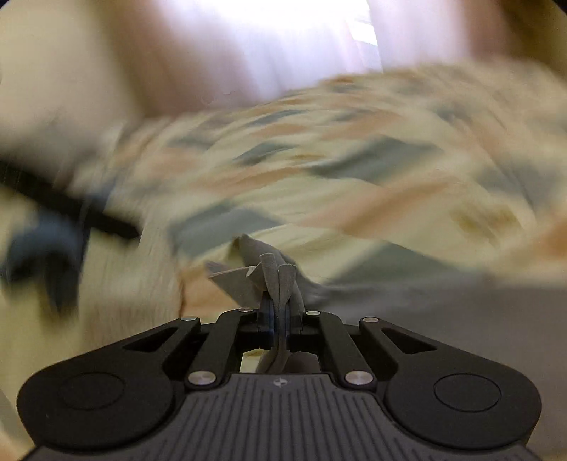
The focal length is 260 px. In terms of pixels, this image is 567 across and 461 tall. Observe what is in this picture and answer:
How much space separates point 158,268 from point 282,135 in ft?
1.55

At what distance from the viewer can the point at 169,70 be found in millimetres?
1420

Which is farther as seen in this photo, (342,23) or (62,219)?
(342,23)

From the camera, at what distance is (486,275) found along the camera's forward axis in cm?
18.5

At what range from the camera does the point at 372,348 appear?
75 millimetres

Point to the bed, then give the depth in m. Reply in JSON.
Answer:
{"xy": [372, 170], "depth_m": 0.376}

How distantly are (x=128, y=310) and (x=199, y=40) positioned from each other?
5.771 feet

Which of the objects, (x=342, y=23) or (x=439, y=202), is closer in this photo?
(x=439, y=202)

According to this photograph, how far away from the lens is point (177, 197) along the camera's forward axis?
0.51 metres

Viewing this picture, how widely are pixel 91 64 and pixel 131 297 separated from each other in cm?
172.4

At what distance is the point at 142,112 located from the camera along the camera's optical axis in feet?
4.97

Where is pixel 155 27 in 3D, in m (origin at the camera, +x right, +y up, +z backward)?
(-0.840, 1.412, -1.190)

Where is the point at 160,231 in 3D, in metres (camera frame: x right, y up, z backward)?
(-0.163, 0.012, -0.330)

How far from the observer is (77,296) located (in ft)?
0.81

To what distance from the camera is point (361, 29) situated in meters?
1.17

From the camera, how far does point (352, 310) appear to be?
21.4 cm

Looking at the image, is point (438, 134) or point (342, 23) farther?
point (342, 23)

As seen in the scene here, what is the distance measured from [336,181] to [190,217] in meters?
0.25
